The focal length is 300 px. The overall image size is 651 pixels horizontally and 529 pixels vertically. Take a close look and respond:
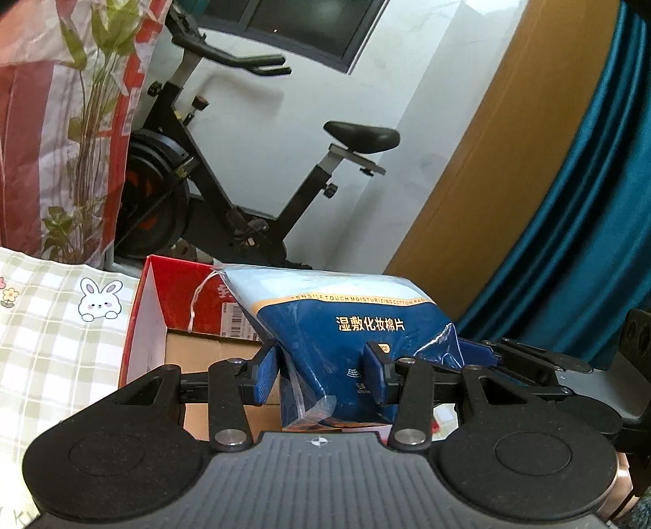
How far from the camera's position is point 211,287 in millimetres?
356

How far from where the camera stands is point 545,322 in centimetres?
64.9

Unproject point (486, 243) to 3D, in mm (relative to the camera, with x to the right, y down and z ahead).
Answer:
(466, -93, 766)

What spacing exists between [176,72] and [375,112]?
785 mm

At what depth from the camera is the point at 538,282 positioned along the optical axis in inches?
28.74

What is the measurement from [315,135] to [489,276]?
0.850m

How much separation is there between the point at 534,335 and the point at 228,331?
2.511ft

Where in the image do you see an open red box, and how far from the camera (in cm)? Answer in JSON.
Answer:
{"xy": [150, 325], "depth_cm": 28.0}

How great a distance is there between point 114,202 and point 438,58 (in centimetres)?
128.8

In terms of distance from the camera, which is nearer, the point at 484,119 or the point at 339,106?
the point at 484,119

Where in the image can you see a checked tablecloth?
(49, 346)

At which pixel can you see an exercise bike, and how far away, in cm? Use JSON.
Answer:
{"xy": [212, 191], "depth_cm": 96.0}

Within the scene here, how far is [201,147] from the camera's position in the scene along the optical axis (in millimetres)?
1118

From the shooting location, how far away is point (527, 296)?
0.764 metres

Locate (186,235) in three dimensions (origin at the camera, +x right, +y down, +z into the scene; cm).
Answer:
(-52.1, -15.6, 109.2)

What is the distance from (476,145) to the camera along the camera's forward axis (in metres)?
0.618

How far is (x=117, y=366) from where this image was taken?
0.983 ft

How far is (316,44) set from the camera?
3.389 feet

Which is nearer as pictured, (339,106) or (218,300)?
(218,300)

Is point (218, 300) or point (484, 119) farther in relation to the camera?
point (484, 119)
